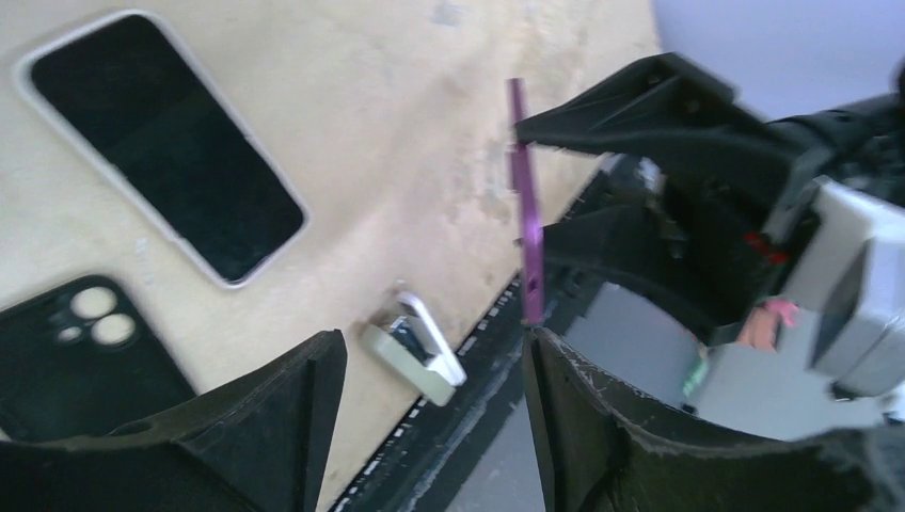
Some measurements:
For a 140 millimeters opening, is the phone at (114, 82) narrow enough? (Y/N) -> Y
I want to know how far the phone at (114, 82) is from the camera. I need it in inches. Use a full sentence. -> From the lens, the phone at (114, 82) is about 9.1 inches away.
